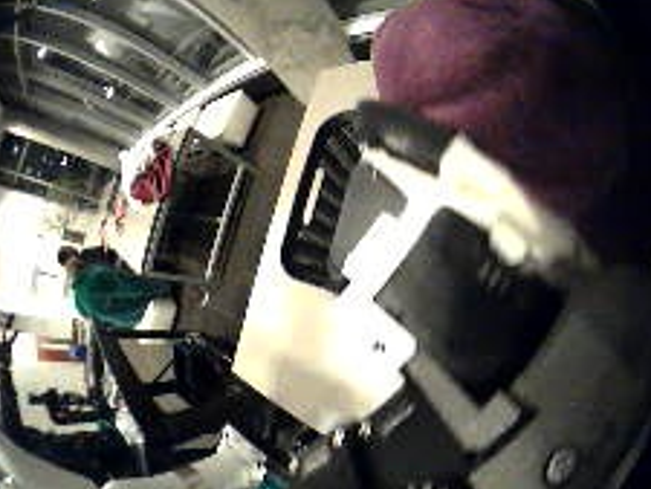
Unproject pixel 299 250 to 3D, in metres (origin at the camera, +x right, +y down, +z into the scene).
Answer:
(-0.045, 0.010, 0.376)

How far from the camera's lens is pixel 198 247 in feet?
5.702

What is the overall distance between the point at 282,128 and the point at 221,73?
1533 mm

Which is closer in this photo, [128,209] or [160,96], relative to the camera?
[128,209]

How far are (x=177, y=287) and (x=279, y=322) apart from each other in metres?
1.895

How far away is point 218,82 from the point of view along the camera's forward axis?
79.72 inches

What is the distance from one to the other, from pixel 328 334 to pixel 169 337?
120.9 cm

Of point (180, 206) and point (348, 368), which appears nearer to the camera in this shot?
point (348, 368)

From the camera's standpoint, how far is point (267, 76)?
176.2 cm

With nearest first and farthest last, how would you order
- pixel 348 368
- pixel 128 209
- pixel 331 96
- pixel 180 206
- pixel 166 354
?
pixel 348 368
pixel 331 96
pixel 128 209
pixel 166 354
pixel 180 206

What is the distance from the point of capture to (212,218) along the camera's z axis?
1520mm

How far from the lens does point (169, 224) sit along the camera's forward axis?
205.4 cm

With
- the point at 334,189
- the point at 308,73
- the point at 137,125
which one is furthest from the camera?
the point at 137,125

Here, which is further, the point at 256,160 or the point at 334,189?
the point at 256,160

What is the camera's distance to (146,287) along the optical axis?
143.1cm

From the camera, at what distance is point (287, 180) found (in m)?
0.551

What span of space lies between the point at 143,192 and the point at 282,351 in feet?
4.124

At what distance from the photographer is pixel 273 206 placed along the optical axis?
148.6 cm

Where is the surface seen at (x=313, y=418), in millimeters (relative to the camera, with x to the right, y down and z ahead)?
(-11, 357, 369)

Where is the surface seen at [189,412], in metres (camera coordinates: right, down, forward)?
(-0.400, 0.520, 0.467)

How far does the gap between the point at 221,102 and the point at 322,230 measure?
2.015 meters

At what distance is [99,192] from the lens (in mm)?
4179

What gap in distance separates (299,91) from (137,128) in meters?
4.919
